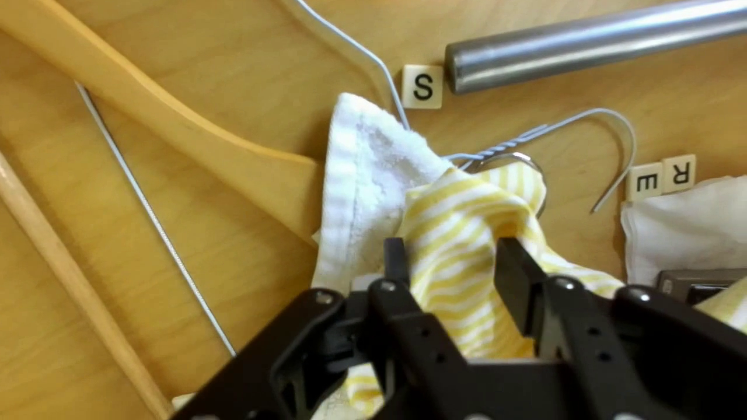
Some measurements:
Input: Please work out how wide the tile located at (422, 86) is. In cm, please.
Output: 2.0 centimetres
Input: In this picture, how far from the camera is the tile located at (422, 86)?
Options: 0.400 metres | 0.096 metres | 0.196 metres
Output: 0.196 metres
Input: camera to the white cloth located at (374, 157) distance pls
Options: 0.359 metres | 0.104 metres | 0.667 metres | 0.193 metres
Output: 0.193 metres
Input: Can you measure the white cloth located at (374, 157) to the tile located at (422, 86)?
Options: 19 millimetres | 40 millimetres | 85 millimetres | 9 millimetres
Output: 40 millimetres
